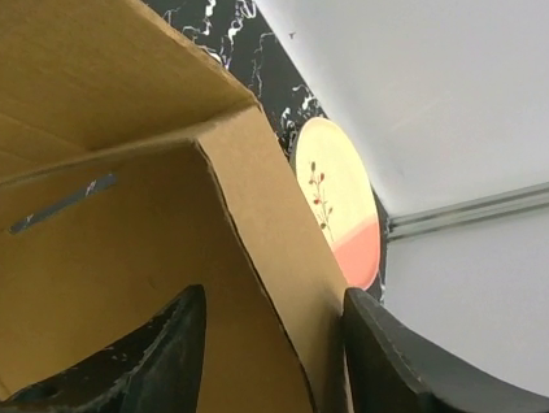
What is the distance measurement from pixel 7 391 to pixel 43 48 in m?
0.187

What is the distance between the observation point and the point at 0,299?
215 mm

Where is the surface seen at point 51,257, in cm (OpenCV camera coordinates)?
(-8.8, 2.0, 20.0)

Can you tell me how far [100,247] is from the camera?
0.188m

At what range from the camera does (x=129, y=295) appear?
19.1 cm

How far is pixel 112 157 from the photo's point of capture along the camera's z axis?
16.0 cm

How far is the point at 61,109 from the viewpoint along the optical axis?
0.137m

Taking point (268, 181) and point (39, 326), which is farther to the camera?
point (39, 326)

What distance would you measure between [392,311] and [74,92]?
66.4 cm

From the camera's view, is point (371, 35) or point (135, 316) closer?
point (135, 316)

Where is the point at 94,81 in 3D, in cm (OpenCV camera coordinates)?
(-4.5, -3.1, 12.9)

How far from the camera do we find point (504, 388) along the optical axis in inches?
2.91

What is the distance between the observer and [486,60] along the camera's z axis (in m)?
0.597

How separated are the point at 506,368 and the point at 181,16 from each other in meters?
0.524

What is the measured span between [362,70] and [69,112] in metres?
0.548

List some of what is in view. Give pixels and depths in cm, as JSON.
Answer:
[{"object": "paper box", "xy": [92, 265], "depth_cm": 19.2}]

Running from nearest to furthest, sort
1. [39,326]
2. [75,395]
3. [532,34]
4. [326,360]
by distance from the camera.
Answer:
[75,395] < [326,360] < [39,326] < [532,34]

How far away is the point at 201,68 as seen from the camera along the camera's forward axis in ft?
0.449
